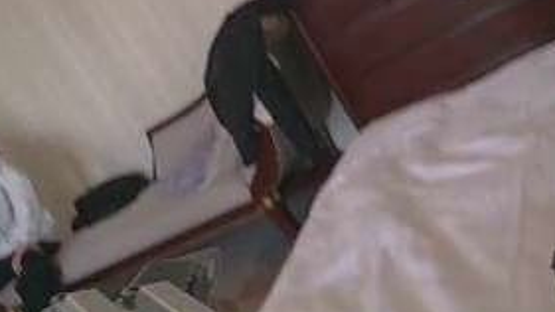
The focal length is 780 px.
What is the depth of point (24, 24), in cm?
402.9
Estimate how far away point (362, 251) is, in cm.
108.0
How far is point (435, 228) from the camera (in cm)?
103.0
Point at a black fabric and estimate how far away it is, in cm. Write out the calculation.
Location: (107, 198)
Endpoints: (76, 214), (147, 179)
Size in pixels = √((147 − 76)² + (214 − 179)²) = 79 px
Actual size ≈ 40.5 cm
Distance from the camera = focal length × actual size / size in pixels = 780 × 40.5 / 79 = 399.9 cm
